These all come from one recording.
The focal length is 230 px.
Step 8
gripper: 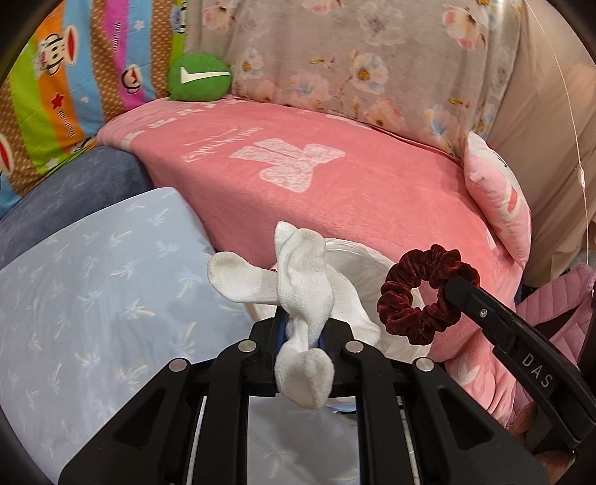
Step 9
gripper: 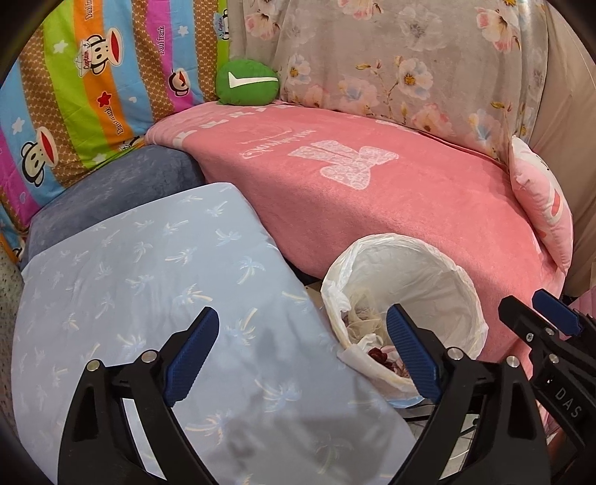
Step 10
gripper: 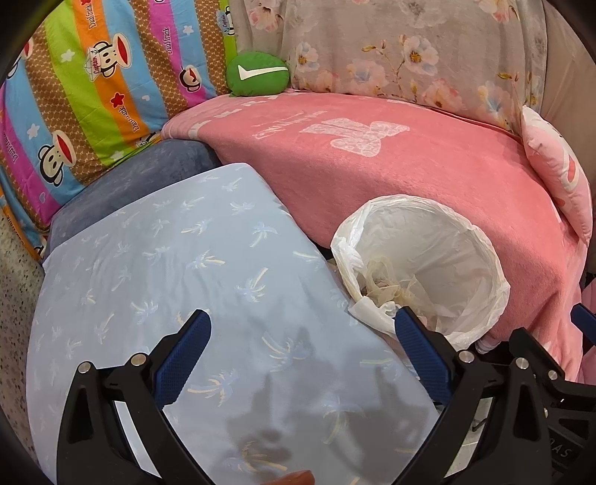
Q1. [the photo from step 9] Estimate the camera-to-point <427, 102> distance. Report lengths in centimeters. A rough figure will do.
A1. Estimated at 69 cm.

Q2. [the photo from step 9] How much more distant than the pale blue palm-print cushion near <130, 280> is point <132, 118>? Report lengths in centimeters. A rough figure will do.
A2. It's 39 cm deeper.

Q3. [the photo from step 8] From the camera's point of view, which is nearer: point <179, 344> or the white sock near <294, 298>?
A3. The white sock near <294, 298> is closer to the camera.

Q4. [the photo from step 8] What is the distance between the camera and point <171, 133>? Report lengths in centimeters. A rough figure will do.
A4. That's 58 cm.

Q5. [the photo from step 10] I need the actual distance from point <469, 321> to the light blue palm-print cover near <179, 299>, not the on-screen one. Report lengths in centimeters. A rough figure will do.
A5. 39 cm or so.

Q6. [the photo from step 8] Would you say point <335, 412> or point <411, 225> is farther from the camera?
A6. Point <411, 225> is further away.

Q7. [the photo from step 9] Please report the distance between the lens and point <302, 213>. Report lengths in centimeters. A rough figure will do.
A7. It's roughly 48 cm from the lens.

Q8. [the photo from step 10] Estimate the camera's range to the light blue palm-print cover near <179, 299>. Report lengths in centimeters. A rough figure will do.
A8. Looks like 26 cm.

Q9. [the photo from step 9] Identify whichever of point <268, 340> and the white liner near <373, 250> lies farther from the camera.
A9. The white liner near <373, 250> is deeper.

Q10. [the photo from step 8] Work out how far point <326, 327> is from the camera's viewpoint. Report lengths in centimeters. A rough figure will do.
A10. It's roughly 9 cm from the lens.

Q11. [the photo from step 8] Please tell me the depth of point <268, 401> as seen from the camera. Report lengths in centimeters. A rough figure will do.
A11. Roughly 21 cm.

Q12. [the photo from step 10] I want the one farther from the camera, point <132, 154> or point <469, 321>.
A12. Point <132, 154>.

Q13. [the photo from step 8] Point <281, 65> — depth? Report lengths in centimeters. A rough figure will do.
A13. Roughly 80 cm from the viewpoint.

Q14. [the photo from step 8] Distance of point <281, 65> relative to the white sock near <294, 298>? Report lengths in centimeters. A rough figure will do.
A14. Straight line: 109 cm.

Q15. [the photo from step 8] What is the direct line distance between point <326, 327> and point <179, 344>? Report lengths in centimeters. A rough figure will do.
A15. ~24 cm

